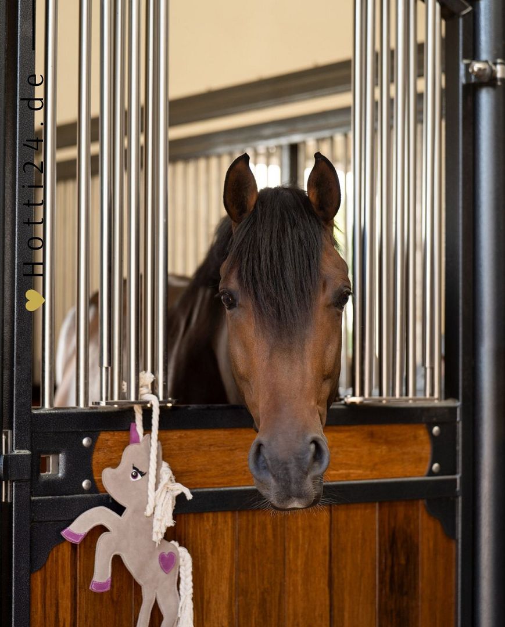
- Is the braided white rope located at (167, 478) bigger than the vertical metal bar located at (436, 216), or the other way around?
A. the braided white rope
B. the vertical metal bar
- B. the vertical metal bar
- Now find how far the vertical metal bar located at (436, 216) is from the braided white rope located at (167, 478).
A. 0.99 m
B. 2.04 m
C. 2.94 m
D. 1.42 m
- A. 0.99 m
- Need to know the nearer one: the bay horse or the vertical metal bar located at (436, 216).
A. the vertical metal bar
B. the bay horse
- B. the bay horse
